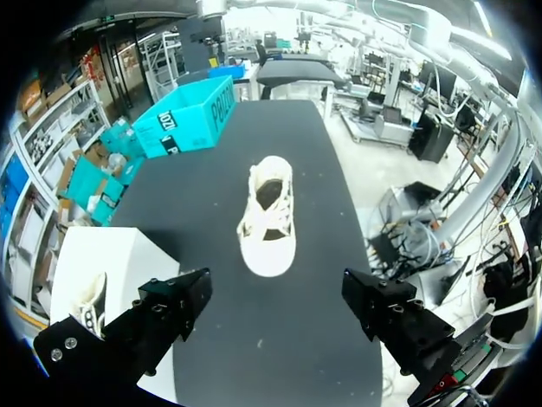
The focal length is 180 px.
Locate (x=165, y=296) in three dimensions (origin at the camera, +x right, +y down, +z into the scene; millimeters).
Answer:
(-46, 40, 63)

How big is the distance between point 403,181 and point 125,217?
6.607 feet

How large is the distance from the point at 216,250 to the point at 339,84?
1.510m

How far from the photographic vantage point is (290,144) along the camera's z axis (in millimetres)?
546

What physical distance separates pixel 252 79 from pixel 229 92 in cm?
84.4

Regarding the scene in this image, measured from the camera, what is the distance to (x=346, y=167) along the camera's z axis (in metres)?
1.543

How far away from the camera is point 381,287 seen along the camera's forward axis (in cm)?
6.9

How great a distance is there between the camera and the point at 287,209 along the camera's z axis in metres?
0.299

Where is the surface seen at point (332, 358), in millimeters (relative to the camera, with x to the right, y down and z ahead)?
(98, 252, 207)

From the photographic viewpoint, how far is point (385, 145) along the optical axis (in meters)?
1.798

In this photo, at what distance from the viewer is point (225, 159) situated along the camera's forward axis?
1.695 ft

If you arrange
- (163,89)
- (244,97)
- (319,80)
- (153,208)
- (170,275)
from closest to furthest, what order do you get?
(170,275)
(153,208)
(319,80)
(244,97)
(163,89)

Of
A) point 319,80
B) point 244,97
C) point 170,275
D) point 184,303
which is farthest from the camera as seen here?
point 244,97

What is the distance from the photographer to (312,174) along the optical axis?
0.460m

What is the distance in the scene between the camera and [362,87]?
2.512 m

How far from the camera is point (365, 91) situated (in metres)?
2.527

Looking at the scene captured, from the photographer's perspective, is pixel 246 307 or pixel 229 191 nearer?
pixel 246 307

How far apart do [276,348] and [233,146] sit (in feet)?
1.781

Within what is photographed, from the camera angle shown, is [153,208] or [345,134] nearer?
[153,208]

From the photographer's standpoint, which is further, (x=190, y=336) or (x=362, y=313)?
(x=190, y=336)

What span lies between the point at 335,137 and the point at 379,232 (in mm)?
1243

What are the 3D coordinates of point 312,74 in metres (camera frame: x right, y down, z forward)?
(0.334, -1.089, 1.228)

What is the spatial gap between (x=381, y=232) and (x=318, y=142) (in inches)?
32.00
